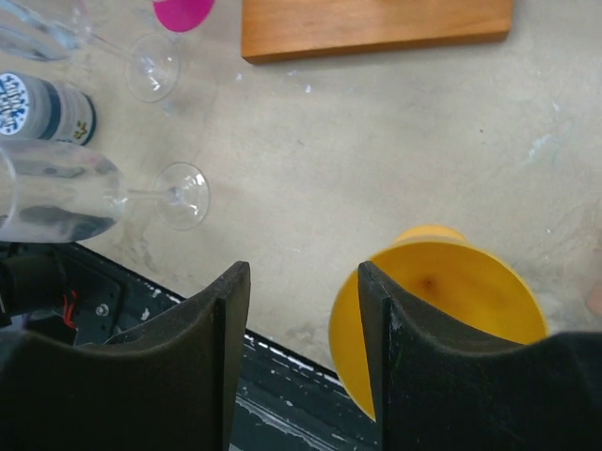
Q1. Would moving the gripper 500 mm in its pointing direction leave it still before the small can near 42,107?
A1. no

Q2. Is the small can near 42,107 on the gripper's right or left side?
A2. That's left.

